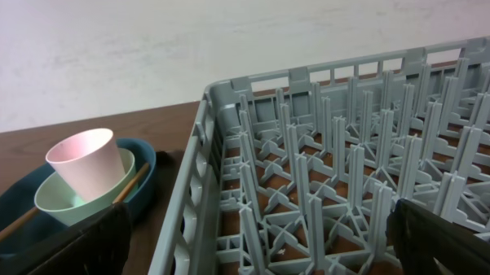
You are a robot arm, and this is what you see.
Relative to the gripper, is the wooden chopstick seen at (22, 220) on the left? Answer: yes
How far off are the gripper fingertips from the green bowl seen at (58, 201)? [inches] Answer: The fingertips are 14.2in from the green bowl seen at (58, 201).
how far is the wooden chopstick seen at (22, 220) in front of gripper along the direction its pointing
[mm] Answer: I'd say 153mm.
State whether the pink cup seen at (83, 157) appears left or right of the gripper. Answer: left
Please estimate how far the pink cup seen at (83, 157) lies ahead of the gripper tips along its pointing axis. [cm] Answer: The pink cup seen at (83, 157): 18.9cm.
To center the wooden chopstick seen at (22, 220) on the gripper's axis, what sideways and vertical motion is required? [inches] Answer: In gripper coordinates, pointing the fingers straight at the wooden chopstick seen at (22, 220) calls for a shift of 10.5in to the left and 5.9in down.
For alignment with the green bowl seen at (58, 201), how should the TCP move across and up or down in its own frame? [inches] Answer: The alignment correction needed for the green bowl seen at (58, 201) in the tool frame is 10.2in to the left and 6.2in down.
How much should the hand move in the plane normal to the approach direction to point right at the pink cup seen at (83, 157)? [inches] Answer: Aligning the claw with the pink cup seen at (83, 157) in gripper coordinates takes 7.9in to the left and 3.4in down.
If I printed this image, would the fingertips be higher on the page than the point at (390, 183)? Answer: No.
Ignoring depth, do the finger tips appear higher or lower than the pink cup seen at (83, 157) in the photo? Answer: In the photo, the finger tips appear lower than the pink cup seen at (83, 157).
